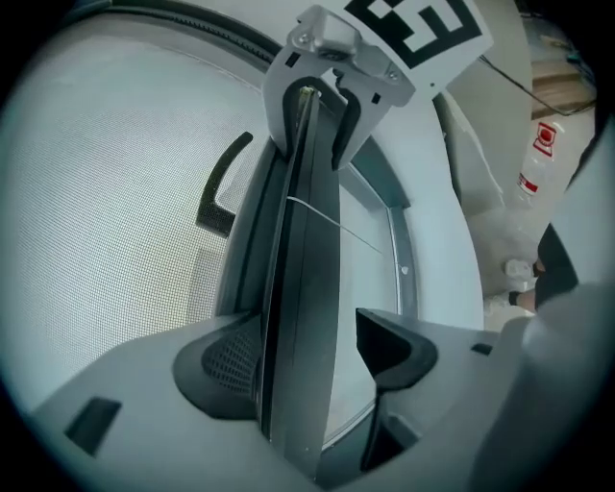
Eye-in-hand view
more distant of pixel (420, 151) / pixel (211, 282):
pixel (420, 151)
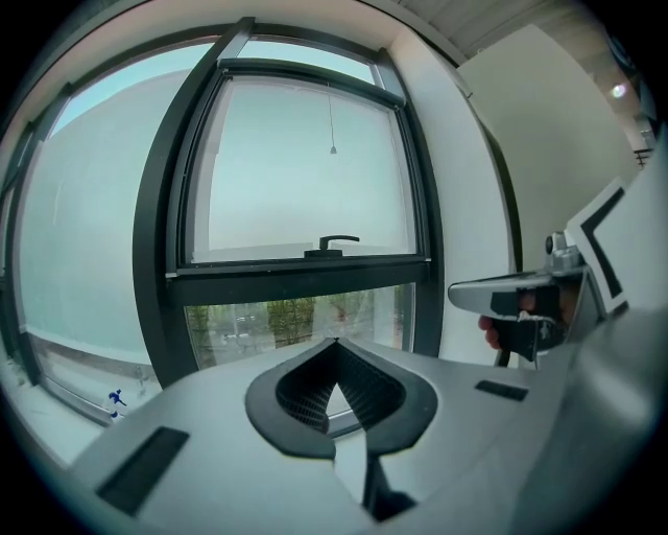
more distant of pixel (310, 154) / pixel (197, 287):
pixel (310, 154)
